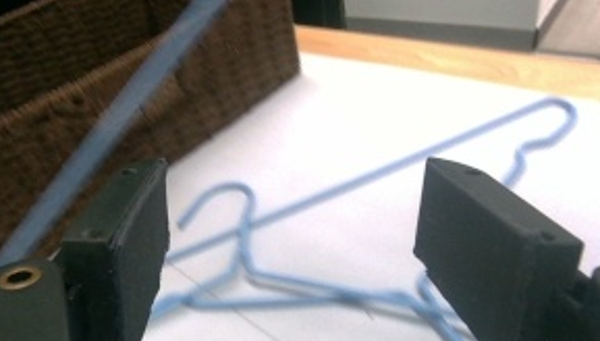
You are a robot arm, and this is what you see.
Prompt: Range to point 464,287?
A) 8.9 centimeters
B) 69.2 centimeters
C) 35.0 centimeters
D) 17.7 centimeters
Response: A)

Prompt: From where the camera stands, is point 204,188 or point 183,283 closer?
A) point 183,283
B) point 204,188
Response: A)

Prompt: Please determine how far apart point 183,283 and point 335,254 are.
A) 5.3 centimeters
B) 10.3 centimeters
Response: B)

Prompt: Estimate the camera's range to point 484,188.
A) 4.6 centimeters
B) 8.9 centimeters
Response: B)

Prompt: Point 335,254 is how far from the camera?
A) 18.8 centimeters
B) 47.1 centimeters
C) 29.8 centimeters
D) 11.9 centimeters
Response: C)

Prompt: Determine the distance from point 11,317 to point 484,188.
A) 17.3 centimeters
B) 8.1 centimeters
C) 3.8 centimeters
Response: B)

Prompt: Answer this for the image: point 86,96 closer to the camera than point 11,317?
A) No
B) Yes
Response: A)

